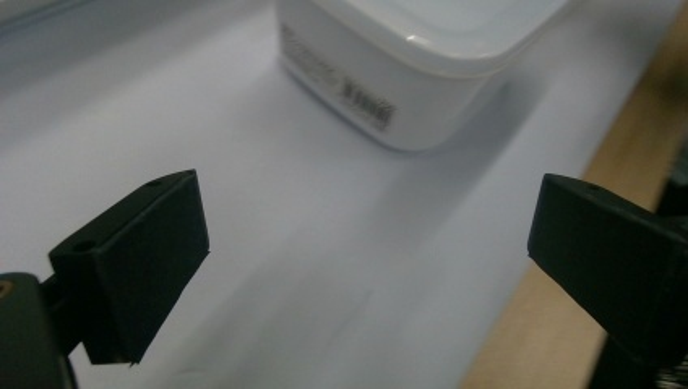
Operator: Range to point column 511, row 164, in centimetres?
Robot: Somewhere near 18.6 cm.
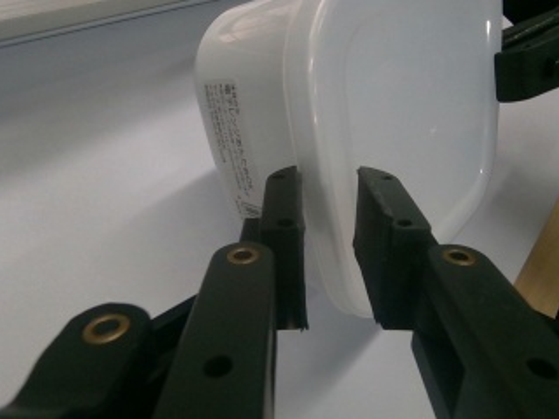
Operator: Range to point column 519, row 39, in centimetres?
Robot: Somewhere near 16.7 cm.
